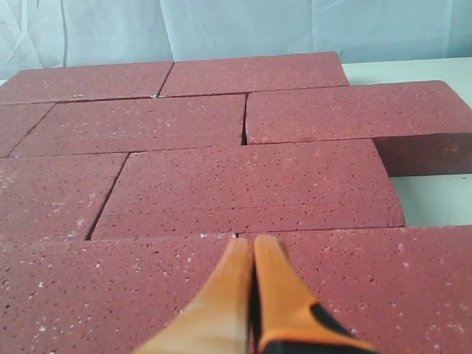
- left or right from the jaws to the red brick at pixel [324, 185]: right
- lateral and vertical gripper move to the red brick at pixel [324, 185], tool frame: 59 mm right and 63 mm down
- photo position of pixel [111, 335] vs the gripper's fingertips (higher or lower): lower
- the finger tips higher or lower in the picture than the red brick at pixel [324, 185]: lower
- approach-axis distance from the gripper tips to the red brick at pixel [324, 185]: 201 mm
